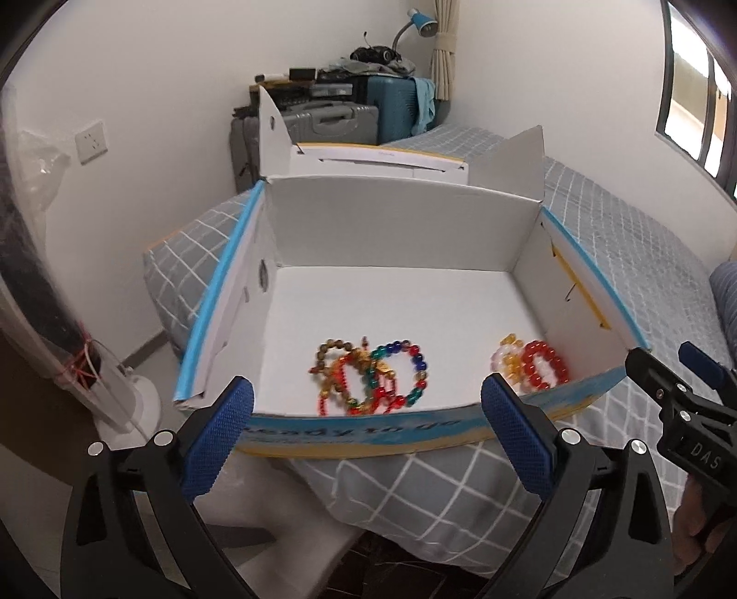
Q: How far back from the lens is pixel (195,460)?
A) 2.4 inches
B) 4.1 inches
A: A
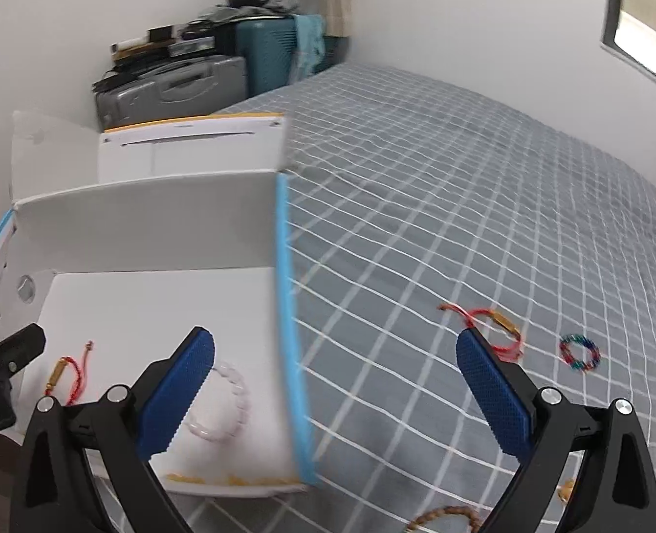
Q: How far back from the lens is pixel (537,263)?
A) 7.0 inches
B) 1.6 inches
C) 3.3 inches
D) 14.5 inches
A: D
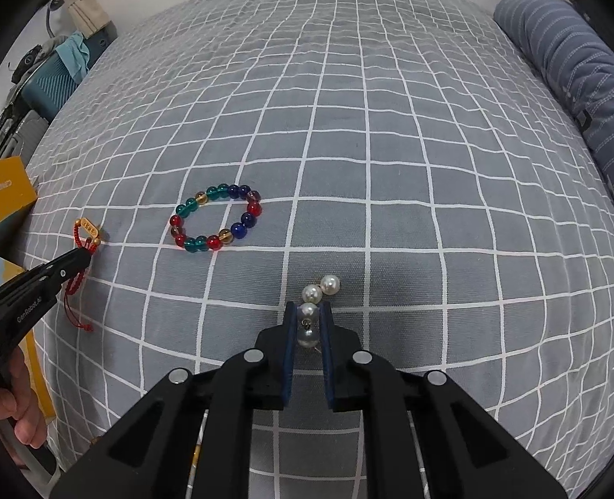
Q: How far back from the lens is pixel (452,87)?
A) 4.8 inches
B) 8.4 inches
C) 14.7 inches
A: B
